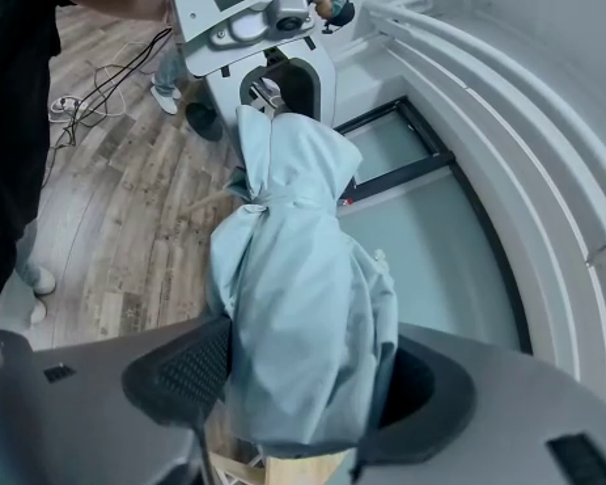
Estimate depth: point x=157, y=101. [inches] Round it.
It's about 42 in away.
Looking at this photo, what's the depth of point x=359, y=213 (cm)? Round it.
The camera is 168 cm from point x=359, y=213.
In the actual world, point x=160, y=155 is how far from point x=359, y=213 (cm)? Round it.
approx 162 cm
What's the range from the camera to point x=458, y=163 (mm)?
Around 1233 mm.
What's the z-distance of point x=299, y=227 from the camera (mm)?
About 104 mm.
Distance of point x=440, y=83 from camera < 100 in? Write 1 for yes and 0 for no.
1
